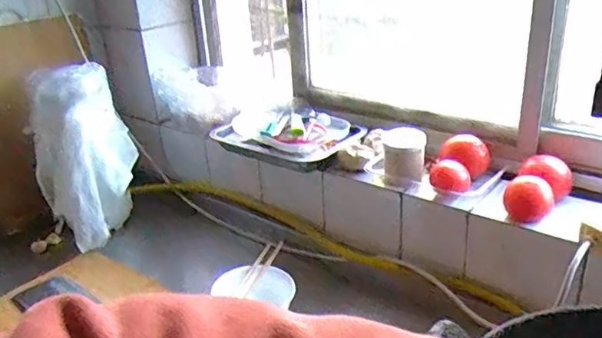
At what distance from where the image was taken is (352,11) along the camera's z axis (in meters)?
0.980

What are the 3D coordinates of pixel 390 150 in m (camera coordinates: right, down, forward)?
(0.134, -0.027, 0.794)

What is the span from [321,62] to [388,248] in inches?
14.81

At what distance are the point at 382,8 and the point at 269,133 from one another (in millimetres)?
349

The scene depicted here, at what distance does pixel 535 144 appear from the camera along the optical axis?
0.770 m

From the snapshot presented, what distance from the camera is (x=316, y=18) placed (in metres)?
0.981

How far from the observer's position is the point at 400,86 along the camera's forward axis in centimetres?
105.9

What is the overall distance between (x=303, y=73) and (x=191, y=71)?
0.877 ft

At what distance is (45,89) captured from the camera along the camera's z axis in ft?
3.315

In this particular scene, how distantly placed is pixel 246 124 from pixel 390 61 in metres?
0.309

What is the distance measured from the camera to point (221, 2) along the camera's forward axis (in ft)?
3.982

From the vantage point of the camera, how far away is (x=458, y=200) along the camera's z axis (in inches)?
29.00

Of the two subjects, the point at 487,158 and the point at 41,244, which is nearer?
the point at 487,158

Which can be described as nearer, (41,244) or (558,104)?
(558,104)

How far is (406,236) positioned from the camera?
2.642 feet

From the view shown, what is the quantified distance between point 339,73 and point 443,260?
420 millimetres

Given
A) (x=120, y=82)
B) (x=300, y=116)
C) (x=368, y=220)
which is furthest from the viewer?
(x=120, y=82)

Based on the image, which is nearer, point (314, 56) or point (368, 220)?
point (368, 220)

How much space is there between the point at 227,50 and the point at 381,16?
1.316ft

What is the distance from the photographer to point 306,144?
865 mm

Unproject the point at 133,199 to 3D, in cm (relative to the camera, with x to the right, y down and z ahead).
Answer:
(-34.6, 6.3, 109.5)

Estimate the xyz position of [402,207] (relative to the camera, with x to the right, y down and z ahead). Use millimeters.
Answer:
(152, 57, 788)

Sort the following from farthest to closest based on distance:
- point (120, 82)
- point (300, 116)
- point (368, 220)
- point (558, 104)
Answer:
point (120, 82), point (300, 116), point (368, 220), point (558, 104)
